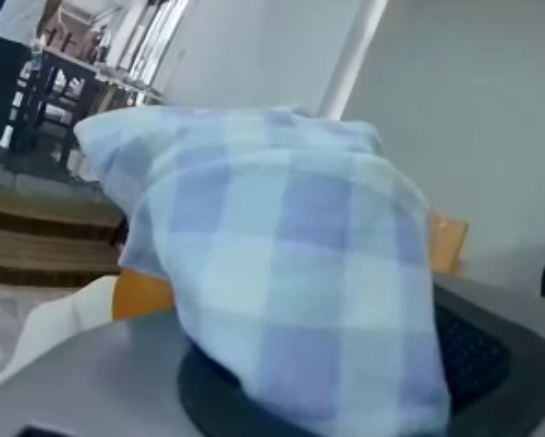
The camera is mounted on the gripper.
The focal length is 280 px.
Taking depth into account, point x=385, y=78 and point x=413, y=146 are 0.44 m apart.
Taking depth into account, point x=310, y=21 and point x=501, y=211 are 1.56 m apart.
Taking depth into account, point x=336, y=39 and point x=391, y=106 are 0.51 m apart.
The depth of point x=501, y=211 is 0.95 m.
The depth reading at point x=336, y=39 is 1.31 m.
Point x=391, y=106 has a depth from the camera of 1.27 m.
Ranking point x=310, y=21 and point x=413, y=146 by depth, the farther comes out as point x=310, y=21.
